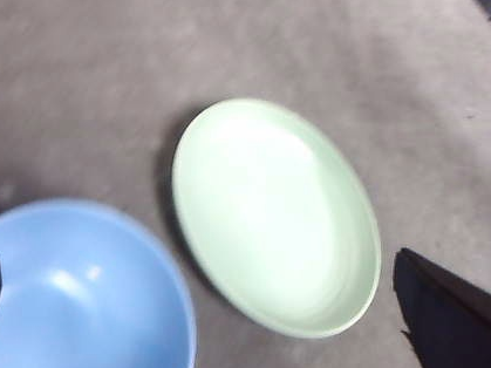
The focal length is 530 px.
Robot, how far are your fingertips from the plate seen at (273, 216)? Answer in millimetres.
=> about 325 millimetres
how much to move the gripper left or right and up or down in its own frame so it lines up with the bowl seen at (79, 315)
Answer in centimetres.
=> left: 7.4 centimetres; down: 14.3 centimetres
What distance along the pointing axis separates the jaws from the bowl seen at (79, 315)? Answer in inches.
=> about 6.3 inches
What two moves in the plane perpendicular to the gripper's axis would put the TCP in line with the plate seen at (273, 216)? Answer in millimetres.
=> right: 60 millimetres; down: 143 millimetres
